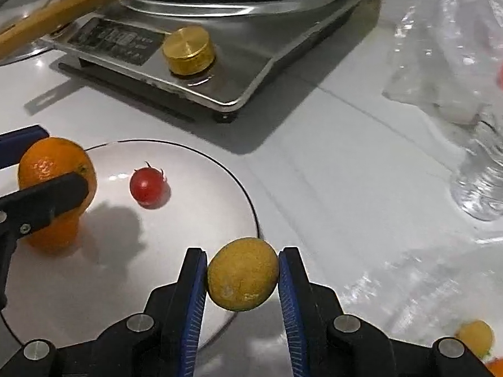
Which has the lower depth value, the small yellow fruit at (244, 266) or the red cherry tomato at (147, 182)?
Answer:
small yellow fruit
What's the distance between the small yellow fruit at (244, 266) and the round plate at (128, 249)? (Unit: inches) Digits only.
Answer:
5.3
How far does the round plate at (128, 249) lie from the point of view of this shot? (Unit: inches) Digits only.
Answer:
8.6
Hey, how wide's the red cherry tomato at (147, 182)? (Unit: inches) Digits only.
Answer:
1.0
